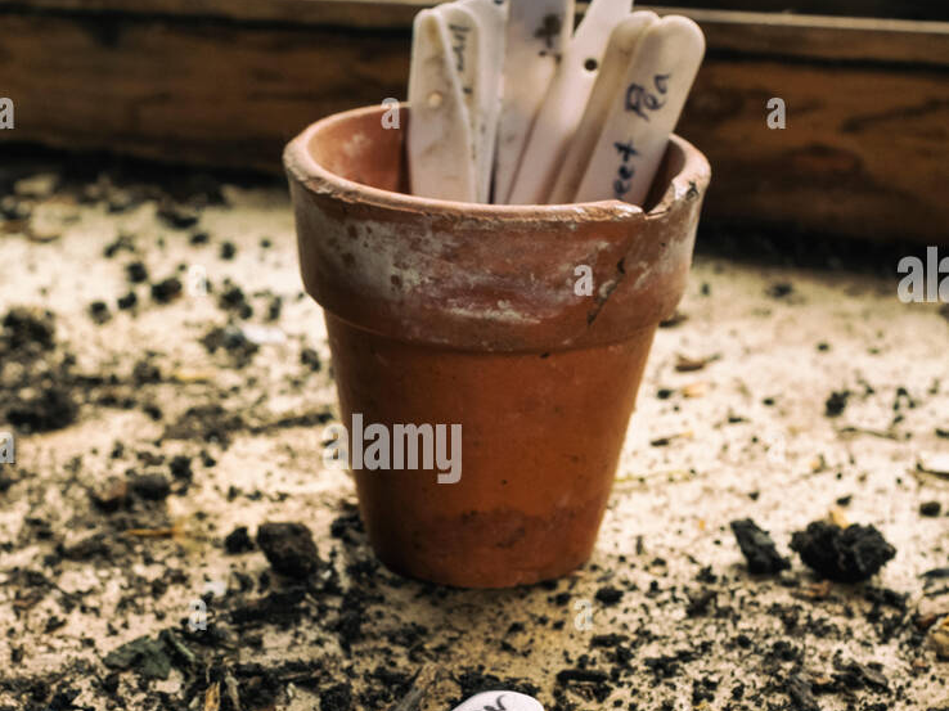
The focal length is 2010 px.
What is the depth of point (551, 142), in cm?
45.0
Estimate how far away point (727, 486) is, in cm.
50.1
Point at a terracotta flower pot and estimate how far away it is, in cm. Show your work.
Location: (485, 349)
Endpoints: (406, 109), (535, 581)
Apparent size = sqrt((535 - 406)^2 + (581 - 109)^2) = 489 px
Real size ≈ 10.3 cm
Depth = focal length * real size / apparent size = 2010 * 10.3 / 489 = 42.3 cm
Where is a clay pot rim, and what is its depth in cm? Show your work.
Location: (485, 211)
Endpoints: (288, 171), (702, 187)
Apparent size = sqrt((702 - 288)^2 + (187 - 171)^2) = 414 px
Real size ≈ 8.5 cm
Depth = focal length * real size / apparent size = 2010 * 8.5 / 414 = 41.3 cm
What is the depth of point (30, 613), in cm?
45.2
